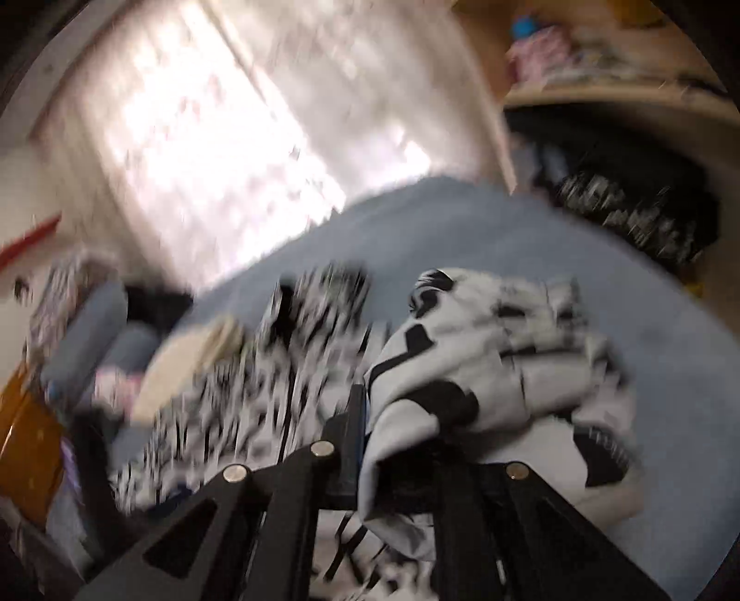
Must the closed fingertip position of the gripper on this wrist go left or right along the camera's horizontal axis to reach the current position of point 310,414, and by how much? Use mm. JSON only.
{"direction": "left", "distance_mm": 85}

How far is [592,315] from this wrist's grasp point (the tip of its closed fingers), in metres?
0.315

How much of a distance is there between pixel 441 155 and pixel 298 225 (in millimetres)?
728

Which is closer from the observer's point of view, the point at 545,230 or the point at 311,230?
the point at 545,230

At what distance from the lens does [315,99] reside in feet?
2.992

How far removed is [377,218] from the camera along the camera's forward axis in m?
0.883

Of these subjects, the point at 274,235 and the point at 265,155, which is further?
the point at 274,235

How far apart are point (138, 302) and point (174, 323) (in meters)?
0.257

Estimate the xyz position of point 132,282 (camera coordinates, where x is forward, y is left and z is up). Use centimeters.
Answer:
(114.9, 132.3, 19.7)

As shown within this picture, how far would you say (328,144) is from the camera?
40.96 inches

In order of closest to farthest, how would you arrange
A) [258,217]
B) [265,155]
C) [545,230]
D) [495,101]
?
[545,230] → [495,101] → [265,155] → [258,217]

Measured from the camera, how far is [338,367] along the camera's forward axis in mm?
424

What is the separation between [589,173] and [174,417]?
1187mm

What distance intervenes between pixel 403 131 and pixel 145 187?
1.310m

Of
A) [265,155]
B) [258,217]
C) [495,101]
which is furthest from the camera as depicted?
[258,217]

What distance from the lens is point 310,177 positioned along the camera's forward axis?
3.702 ft

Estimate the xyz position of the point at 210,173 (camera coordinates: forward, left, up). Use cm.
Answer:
(104.9, 75.7, 68.0)

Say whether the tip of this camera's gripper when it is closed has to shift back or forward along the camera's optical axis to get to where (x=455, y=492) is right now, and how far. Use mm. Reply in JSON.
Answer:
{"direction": "back", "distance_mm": 71}

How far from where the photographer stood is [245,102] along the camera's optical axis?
2.892 ft

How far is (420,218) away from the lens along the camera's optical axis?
73.4 centimetres

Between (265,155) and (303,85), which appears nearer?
(303,85)

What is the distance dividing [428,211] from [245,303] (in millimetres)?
627

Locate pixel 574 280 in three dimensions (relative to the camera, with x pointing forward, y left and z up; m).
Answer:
(0.332, -0.295, 0.055)

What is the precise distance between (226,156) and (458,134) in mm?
1015

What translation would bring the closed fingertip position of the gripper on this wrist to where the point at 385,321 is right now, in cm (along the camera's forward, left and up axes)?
(33.6, -2.2, 3.2)

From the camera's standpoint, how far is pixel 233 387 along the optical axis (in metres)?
0.466

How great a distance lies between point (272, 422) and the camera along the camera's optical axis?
1.298 ft
